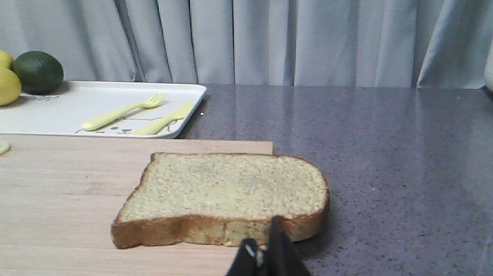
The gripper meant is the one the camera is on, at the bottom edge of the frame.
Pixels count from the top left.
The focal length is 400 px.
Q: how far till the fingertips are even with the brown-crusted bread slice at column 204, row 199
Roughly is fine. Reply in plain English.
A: The brown-crusted bread slice at column 204, row 199 lies ahead of the gripper tips, along the gripper axis, by 15 cm.
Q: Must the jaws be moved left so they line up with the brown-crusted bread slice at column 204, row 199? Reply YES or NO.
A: YES
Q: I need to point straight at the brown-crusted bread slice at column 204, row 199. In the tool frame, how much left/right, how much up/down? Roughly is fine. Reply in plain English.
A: The in-plane displacement from the gripper axis to the brown-crusted bread slice at column 204, row 199 amounts to 4 cm left and 5 cm down.
